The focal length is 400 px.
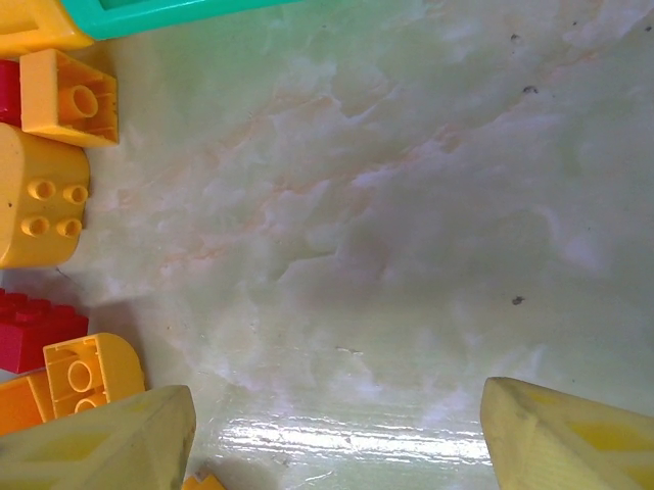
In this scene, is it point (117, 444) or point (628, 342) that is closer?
point (117, 444)

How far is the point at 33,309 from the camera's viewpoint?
178mm

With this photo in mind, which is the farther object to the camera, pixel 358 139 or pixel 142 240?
pixel 142 240

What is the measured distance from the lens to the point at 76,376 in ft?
0.549

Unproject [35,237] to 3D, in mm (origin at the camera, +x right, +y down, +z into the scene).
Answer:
(-128, -4, 171)

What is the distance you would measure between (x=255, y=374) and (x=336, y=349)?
0.037 meters

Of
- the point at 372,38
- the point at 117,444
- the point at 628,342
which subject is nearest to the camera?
the point at 117,444

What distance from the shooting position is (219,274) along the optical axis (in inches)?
6.70

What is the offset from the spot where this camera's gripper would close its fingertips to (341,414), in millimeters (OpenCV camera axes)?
(3, 30, 62)

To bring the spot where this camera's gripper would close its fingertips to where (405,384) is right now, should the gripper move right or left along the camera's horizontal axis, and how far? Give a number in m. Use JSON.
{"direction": "right", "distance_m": 0.026}

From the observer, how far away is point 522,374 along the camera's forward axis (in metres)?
0.135

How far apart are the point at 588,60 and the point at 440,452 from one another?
144 mm

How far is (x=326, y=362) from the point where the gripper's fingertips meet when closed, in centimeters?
6.4

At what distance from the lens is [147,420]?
0.074 m

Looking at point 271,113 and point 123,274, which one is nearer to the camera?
point 271,113

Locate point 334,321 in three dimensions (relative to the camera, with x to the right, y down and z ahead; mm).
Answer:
(2, 29, 155)

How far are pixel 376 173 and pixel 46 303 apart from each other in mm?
169

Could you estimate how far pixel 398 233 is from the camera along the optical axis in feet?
0.485

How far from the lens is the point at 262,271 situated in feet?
0.539

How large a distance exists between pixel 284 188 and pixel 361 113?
0.137ft

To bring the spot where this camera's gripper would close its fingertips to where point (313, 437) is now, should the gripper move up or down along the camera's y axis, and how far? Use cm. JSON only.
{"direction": "down", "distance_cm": 4.0}

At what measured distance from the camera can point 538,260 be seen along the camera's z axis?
0.440 feet

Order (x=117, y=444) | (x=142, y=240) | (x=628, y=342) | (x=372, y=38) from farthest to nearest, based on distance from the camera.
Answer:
(x=142, y=240)
(x=372, y=38)
(x=628, y=342)
(x=117, y=444)

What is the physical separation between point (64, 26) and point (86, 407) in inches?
6.01

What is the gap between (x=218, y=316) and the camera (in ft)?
0.559

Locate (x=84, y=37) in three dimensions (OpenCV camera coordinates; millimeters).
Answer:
(-96, -81, 153)

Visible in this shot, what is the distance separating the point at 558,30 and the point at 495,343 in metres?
0.108
